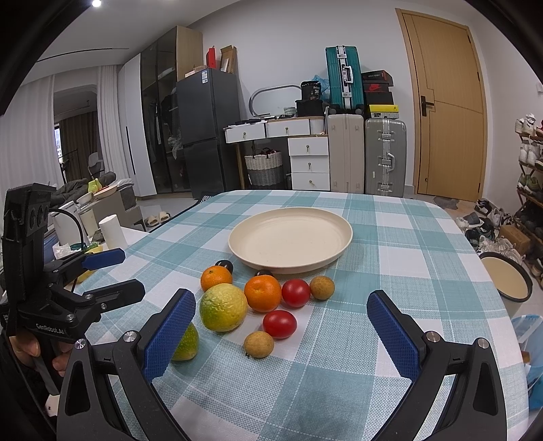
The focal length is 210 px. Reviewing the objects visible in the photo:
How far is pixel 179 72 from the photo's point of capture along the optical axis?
1.838 meters

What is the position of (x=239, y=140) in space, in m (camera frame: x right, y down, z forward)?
(-0.442, -1.006, 2.036)

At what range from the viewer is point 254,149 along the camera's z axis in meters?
2.222

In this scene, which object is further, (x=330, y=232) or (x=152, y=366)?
(x=330, y=232)

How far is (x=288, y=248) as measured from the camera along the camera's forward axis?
0.368 metres

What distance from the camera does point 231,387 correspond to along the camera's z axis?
15.7 cm

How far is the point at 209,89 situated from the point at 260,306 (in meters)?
2.437

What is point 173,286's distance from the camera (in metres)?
0.300

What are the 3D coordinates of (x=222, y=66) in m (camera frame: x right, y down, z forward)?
(-0.765, -2.208, 2.004)

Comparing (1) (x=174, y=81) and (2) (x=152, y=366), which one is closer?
(2) (x=152, y=366)

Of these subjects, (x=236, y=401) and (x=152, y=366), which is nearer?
(x=152, y=366)

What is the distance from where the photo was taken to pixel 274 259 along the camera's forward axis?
0.341 metres

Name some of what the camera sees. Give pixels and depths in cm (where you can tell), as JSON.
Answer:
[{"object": "empty cream plate", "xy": [339, 251]}, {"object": "white bowl", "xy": [291, 238], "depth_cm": 39.4}]

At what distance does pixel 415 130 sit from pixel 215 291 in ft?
8.501

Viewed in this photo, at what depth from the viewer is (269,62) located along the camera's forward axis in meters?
1.865

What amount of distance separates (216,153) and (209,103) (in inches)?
23.79

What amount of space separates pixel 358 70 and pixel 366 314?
216.5 cm

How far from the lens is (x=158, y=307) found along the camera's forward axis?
0.848 ft
